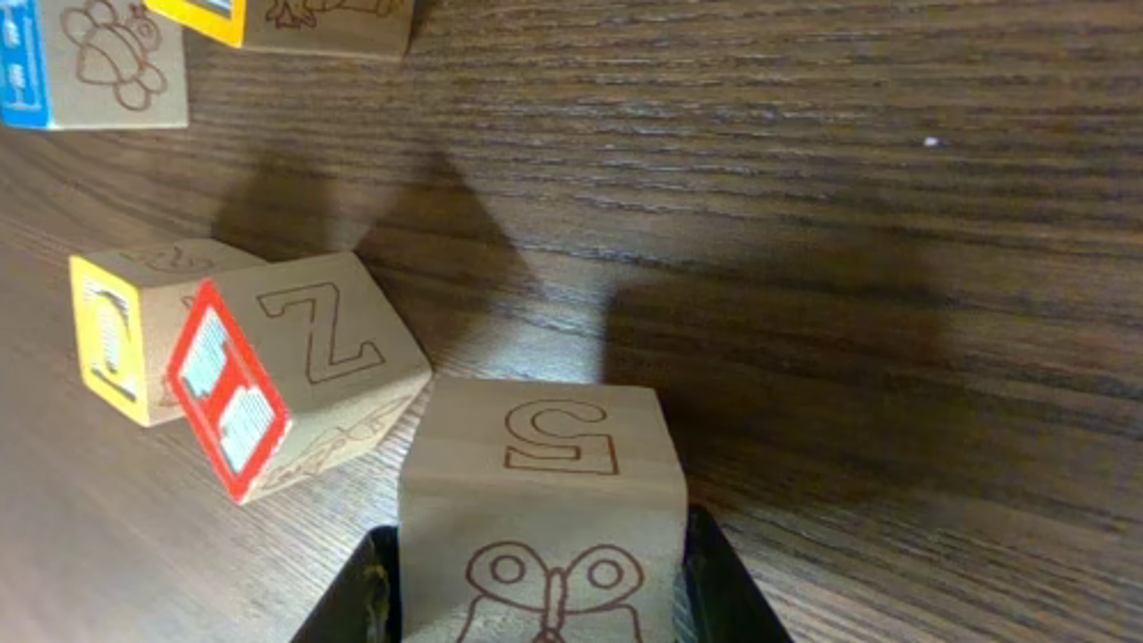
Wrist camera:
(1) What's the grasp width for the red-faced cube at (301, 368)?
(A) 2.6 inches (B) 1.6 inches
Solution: (B) 1.6 inches
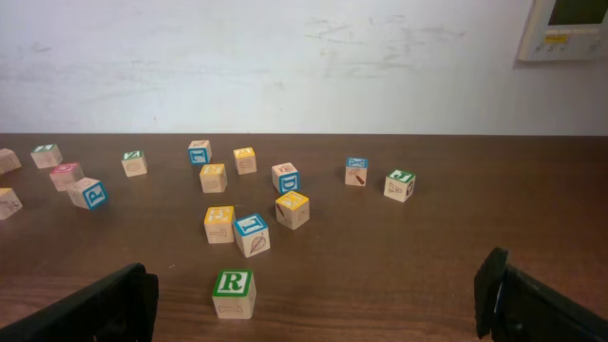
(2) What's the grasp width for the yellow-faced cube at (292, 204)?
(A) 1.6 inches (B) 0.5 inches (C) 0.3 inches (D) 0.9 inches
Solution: (A) 1.6 inches
